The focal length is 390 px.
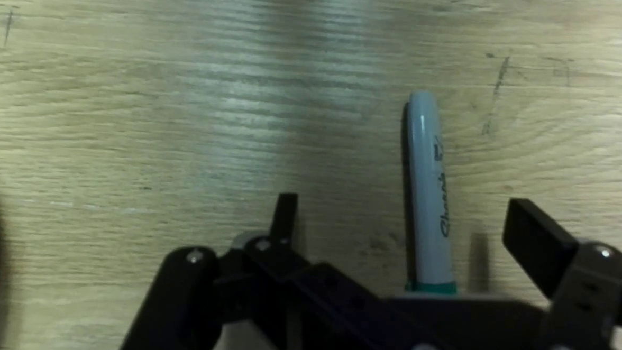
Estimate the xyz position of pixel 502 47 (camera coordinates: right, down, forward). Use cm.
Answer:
(9.8, -6.6, 19.6)

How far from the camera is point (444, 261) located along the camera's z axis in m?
0.163

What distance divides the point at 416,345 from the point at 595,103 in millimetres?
191

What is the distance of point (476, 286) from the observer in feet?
0.593

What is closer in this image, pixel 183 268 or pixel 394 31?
pixel 183 268

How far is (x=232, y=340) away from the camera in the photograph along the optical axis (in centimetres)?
17.2

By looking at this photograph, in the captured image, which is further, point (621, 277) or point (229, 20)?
point (229, 20)

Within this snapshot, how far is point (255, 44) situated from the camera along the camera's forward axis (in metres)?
0.189

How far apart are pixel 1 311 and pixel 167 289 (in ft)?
0.408

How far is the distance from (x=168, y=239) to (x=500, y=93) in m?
0.175

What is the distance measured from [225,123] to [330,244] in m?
0.075

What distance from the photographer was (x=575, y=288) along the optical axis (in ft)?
0.292

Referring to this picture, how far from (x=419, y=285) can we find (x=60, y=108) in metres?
0.179

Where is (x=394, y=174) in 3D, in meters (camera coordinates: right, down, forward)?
(0.040, 0.000, 0.185)

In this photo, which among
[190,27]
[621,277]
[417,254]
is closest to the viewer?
[621,277]

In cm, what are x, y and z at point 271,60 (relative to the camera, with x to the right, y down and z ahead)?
(-1.9, -5.6, 18.9)

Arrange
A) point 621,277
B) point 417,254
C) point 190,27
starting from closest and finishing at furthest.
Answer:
point 621,277
point 417,254
point 190,27

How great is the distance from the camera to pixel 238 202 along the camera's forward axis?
180mm

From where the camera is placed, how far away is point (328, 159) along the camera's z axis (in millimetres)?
184

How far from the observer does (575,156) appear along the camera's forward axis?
191mm

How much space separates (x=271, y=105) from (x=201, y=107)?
0.107 ft

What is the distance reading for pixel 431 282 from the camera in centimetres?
16.2

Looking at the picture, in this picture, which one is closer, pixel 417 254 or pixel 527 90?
pixel 417 254
